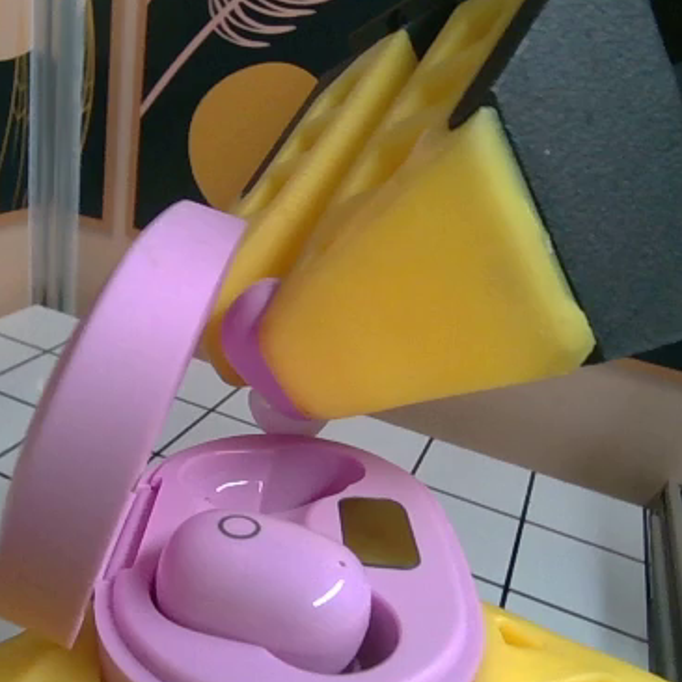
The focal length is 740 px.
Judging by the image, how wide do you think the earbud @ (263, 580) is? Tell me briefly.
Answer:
12 millimeters or so.
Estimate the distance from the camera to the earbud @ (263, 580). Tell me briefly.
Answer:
Roughly 66 millimeters.
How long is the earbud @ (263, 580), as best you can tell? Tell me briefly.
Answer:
I make the earbud @ (263, 580) about 20 millimeters.
